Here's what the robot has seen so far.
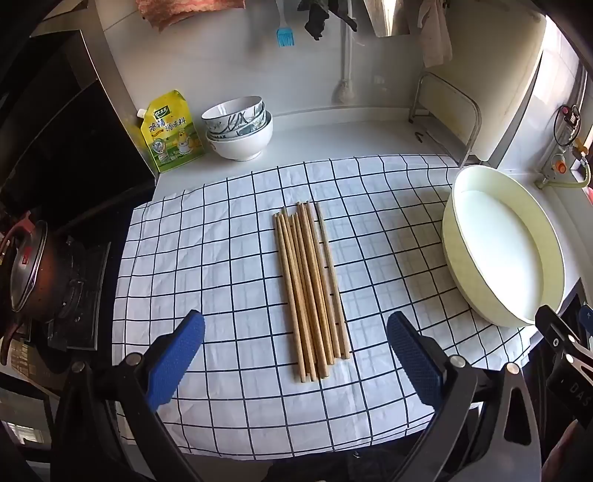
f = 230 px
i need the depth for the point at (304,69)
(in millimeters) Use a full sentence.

The point at (304,69) appears at a camera distance of 373 millimeters.

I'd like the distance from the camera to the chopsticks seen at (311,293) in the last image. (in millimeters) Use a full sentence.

The camera sees the chopsticks seen at (311,293) in the last image at a depth of 284 millimeters.

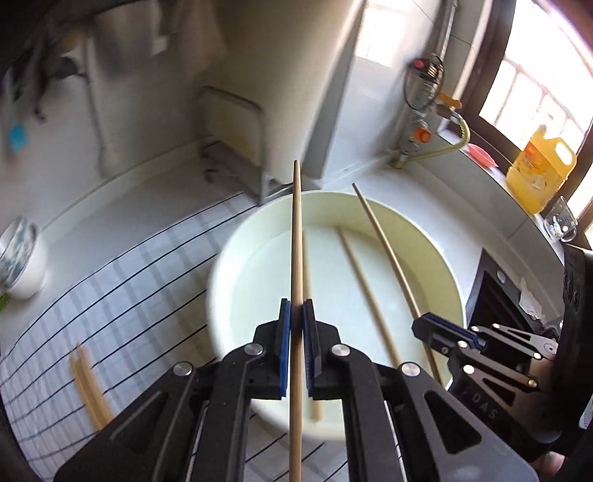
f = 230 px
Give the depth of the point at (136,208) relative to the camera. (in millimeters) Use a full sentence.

Measured from the camera, the point at (136,208) is 337 millimeters away.

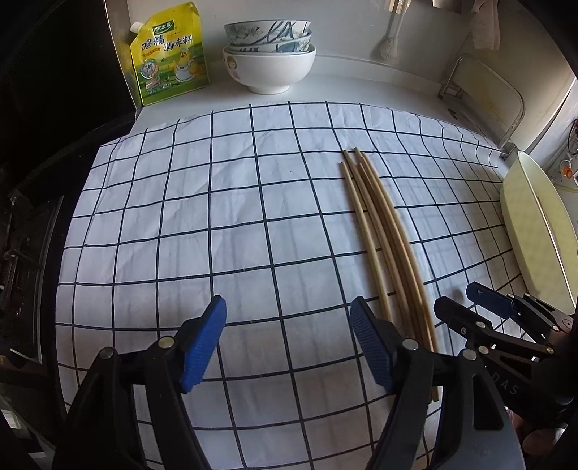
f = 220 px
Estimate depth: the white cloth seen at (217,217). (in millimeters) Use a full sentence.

The white cloth seen at (217,217) appears at a camera distance of 181 millimeters.

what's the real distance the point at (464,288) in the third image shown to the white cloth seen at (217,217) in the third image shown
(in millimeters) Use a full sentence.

distance from the point at (464,288) in the third image shown to the white cloth seen at (217,217) in the third image shown is roughly 245 millimeters

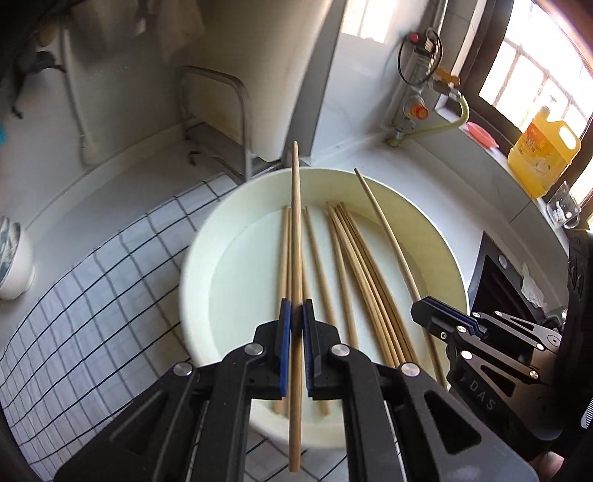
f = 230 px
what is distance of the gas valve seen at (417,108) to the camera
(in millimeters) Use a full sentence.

By my estimate, the gas valve seen at (417,108) is 346 millimeters from the camera.

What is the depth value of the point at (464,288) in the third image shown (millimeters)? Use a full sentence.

The photo places the point at (464,288) in the third image shown at a depth of 166 millimeters.

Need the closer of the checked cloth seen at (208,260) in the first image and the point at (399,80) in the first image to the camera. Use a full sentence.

Of the checked cloth seen at (208,260) in the first image and the point at (399,80) in the first image, nearest the camera position is the checked cloth seen at (208,260) in the first image.

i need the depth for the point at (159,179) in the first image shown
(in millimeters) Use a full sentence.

The camera sees the point at (159,179) in the first image shown at a depth of 452 millimeters.

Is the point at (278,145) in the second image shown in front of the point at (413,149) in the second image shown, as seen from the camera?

yes

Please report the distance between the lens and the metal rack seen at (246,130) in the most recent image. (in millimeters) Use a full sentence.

The metal rack seen at (246,130) in the most recent image lies at roughly 248 millimeters from the camera.

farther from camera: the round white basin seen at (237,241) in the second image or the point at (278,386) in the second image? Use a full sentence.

Between the round white basin seen at (237,241) in the second image and the point at (278,386) in the second image, the more distant from the lens is the round white basin seen at (237,241) in the second image.

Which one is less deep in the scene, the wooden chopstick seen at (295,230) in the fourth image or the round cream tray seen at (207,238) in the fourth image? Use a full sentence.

Depth-wise, of the wooden chopstick seen at (295,230) in the fourth image and the round cream tray seen at (207,238) in the fourth image, the nearer is the wooden chopstick.

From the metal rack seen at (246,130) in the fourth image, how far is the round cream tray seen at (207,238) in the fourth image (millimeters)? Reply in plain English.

Straight-line distance, the metal rack seen at (246,130) in the fourth image to the round cream tray seen at (207,238) in the fourth image: 144 millimeters.

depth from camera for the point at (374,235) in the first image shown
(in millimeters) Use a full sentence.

In camera coordinates, the point at (374,235) in the first image shown has a depth of 329 millimeters.

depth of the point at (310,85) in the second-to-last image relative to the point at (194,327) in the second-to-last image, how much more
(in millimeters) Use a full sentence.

The distance from the camera to the point at (310,85) in the second-to-last image minus the distance to the point at (194,327) in the second-to-last image comes out to 220 millimeters.

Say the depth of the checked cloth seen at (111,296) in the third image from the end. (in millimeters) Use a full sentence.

The photo places the checked cloth seen at (111,296) in the third image from the end at a depth of 234 millimeters.

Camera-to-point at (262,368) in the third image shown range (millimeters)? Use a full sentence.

The point at (262,368) in the third image shown sits 133 millimeters from the camera.

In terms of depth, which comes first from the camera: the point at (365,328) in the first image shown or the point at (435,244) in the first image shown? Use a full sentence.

Of the point at (365,328) in the first image shown and the point at (435,244) in the first image shown, the lower depth value goes to the point at (365,328) in the first image shown.

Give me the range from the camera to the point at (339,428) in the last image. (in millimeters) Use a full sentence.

The point at (339,428) in the last image lies at roughly 157 millimeters from the camera.

